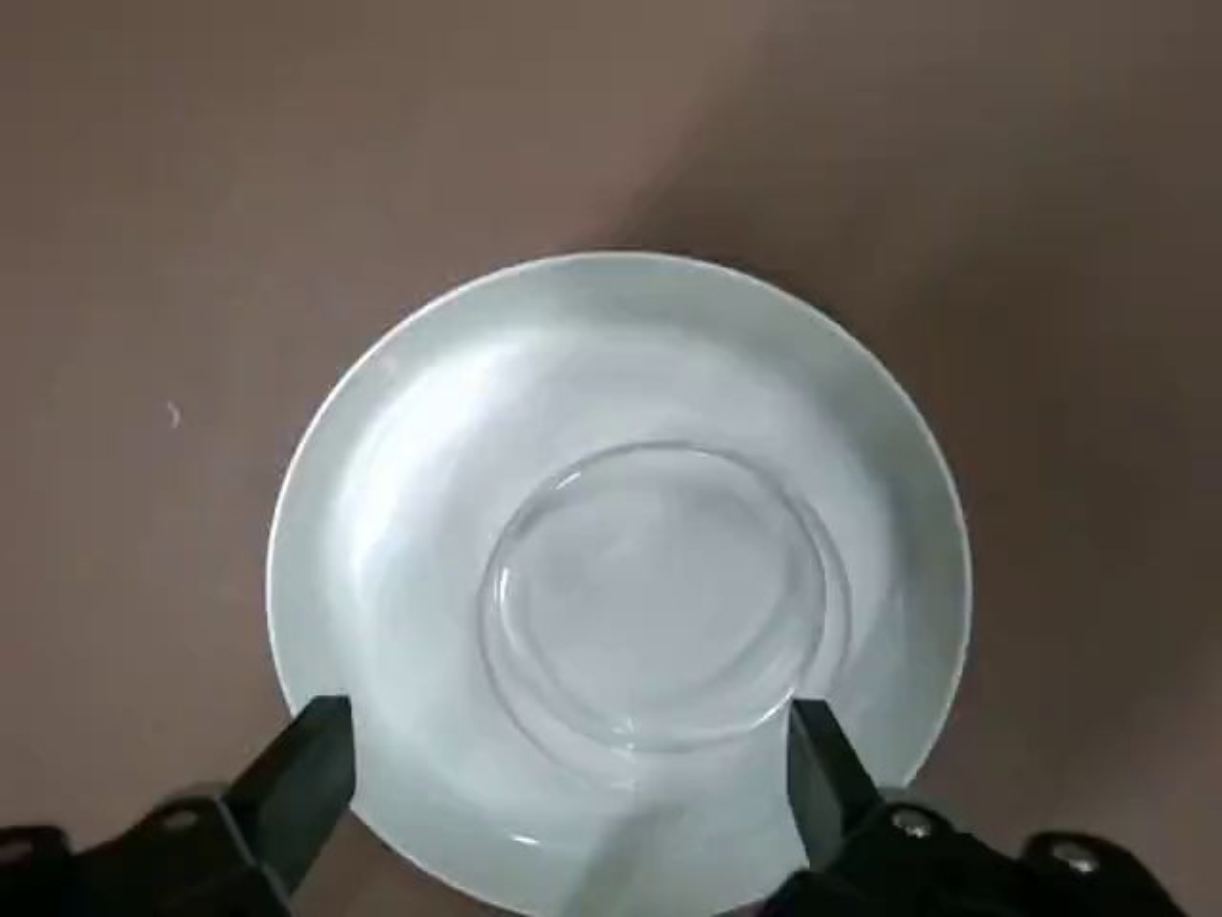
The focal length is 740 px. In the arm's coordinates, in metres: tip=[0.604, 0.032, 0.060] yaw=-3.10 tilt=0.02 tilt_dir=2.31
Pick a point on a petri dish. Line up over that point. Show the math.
Petri dish: at (661, 597)
Spot straight below the gripper: (585, 622)
Gap right in the picture ~ 0.021 m
Gap up in the picture ~ 0.007 m
Picture right, in the arm's axes = (cos(yaw), sin(yaw)) = (cos(-3.10), sin(-3.10)) = (-0.999, -0.042)
Picture up, in the arm's axes = (-sin(yaw), cos(yaw)) = (0.042, -0.999)
Move = gap right * picture right + gap up * picture up = 0.021 * (-0.999, -0.042) + 0.007 * (0.042, -0.999) = (-0.021, -0.008) m
New position = tip + move = (0.604, 0.032) + (-0.021, -0.008) = (0.583, 0.024) m
Length of the move = sqrt((-0.021)**2 + (-0.008)**2) = 0.022 m
Lined up already (within 0.02 m)? 0.022 >= 0.02, so no
